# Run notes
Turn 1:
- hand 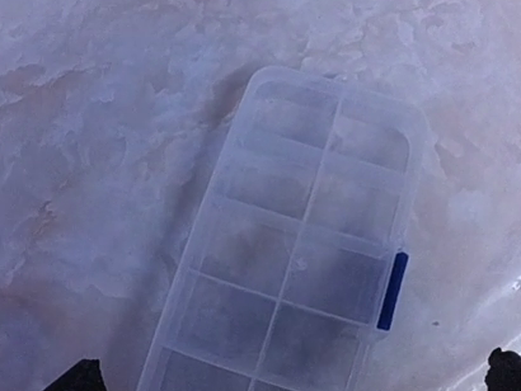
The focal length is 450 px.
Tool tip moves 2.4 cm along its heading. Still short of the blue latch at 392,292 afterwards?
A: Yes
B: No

A

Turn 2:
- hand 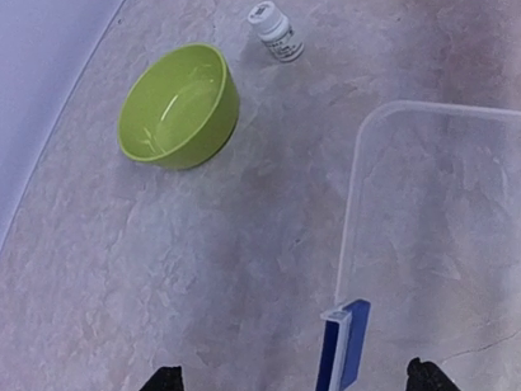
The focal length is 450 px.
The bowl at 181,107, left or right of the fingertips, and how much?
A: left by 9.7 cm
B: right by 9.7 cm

A

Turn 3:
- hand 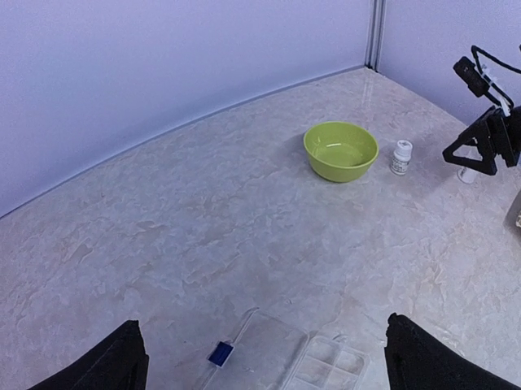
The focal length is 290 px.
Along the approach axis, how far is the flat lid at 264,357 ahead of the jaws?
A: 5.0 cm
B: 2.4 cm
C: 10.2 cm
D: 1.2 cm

C

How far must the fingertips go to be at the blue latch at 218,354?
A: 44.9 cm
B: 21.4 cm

B

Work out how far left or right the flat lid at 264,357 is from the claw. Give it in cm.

Right by 0.3 cm.

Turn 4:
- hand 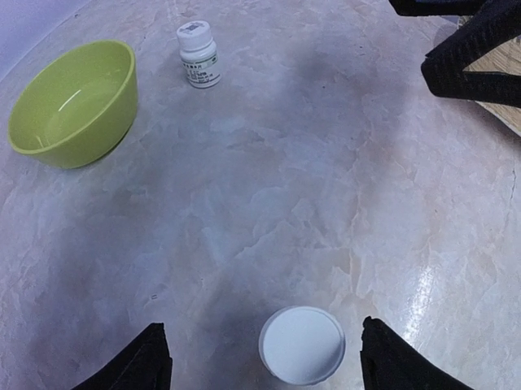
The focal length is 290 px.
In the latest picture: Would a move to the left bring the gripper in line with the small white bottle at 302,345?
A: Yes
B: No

B

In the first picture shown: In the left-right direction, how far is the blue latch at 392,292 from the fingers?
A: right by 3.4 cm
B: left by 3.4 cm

A

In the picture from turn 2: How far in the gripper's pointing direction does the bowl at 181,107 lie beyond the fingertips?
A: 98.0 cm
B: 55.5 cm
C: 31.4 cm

C

